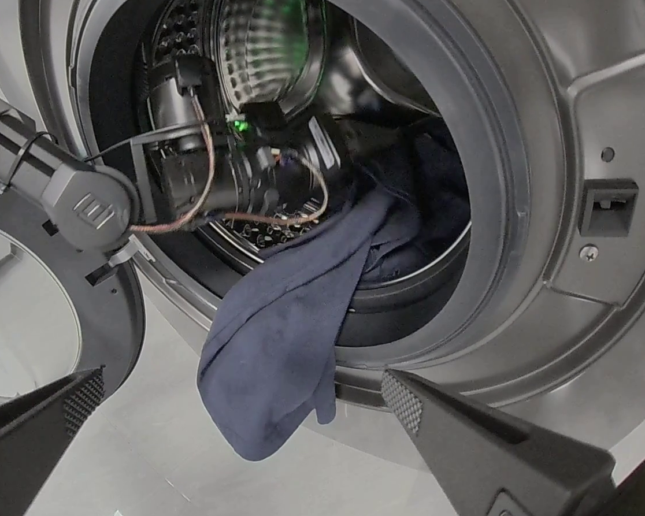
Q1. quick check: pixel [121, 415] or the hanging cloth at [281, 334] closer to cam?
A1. hanging cloth at [281, 334]

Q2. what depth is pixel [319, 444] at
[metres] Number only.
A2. 0.508

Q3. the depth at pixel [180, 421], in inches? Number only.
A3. 23.4

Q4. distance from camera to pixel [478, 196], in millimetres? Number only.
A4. 115

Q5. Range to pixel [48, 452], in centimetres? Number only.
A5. 5.3

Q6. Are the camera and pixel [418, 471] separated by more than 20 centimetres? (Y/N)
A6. Y

